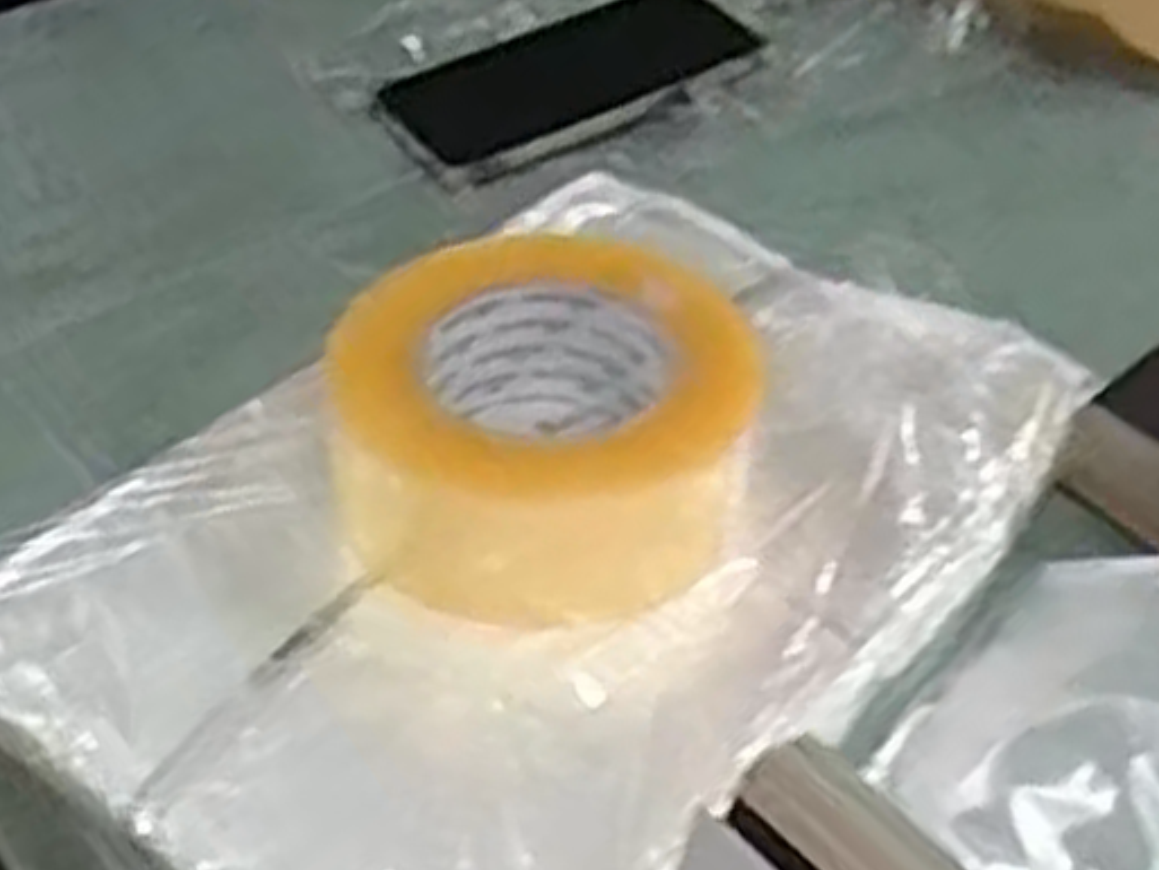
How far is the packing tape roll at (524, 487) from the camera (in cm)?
53.8
